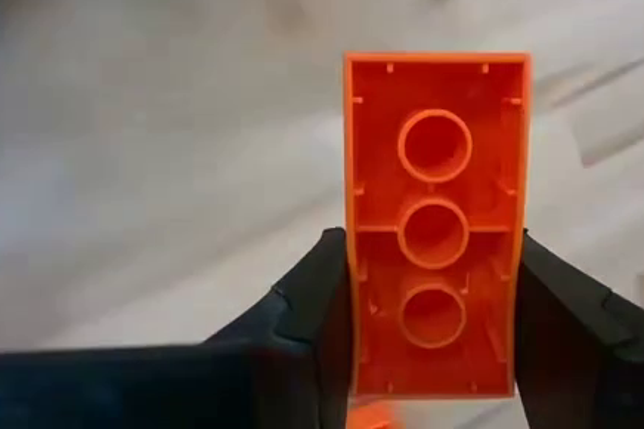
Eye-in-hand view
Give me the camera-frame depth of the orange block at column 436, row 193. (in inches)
3.4 inches.
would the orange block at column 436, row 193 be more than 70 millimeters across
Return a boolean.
False
